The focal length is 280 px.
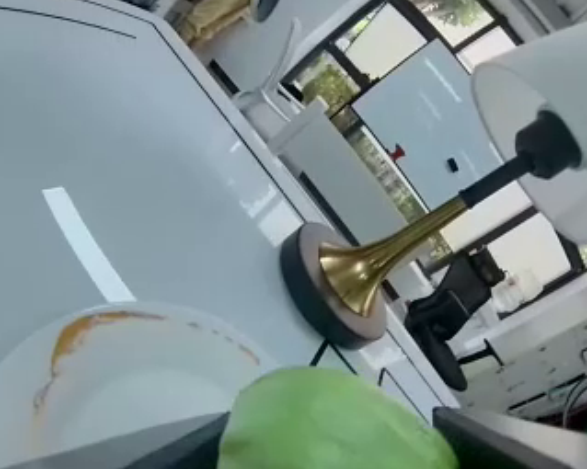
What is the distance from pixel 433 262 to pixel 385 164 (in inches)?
43.67

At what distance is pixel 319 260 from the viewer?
23.4 centimetres

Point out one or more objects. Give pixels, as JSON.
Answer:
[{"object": "dish", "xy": [91, 379]}]

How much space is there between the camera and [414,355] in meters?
0.325

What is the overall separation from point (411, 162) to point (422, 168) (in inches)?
3.77

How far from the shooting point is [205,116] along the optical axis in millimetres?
308

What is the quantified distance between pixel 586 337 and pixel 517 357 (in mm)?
673

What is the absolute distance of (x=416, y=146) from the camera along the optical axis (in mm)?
2003

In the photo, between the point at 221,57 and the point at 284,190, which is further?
the point at 221,57

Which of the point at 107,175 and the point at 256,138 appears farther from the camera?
the point at 256,138

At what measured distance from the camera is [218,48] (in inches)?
113.99

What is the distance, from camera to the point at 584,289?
5.762 ft

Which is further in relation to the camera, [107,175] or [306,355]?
[306,355]

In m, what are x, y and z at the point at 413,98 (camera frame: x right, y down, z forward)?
(0.870, -1.064, 1.937)

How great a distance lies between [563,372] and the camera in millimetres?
1654

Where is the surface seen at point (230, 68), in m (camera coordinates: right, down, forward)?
(-0.698, -1.796, 2.882)

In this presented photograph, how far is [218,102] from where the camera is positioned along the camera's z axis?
1.188 ft

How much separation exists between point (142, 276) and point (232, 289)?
60mm
